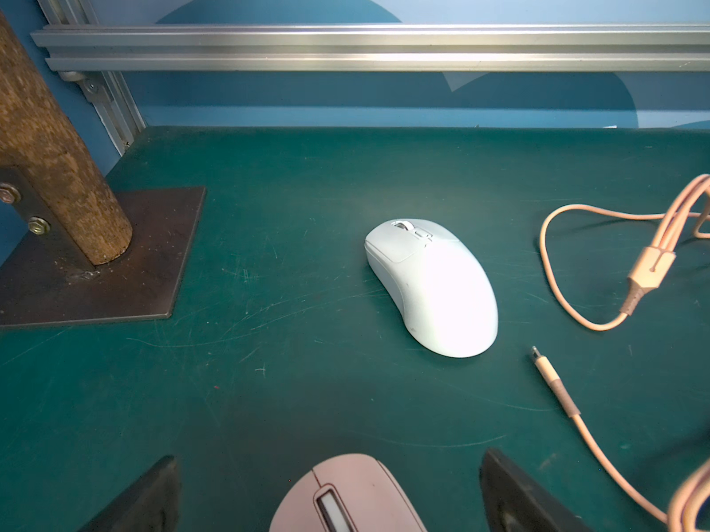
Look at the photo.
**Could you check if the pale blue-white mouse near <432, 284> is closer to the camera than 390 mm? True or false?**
True.

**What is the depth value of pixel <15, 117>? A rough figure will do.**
Looks like 146 mm.

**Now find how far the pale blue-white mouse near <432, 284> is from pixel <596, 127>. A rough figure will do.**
The distance is about 379 mm.

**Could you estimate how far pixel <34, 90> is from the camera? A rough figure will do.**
153 mm, roughly.

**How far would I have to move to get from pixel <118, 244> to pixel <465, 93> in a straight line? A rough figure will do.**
Approximately 392 mm.

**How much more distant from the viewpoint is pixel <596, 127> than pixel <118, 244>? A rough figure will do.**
The gap is 202 mm.

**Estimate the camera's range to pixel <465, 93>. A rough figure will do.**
Looks like 380 mm.

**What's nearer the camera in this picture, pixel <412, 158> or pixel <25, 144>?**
Pixel <25, 144> is in front.

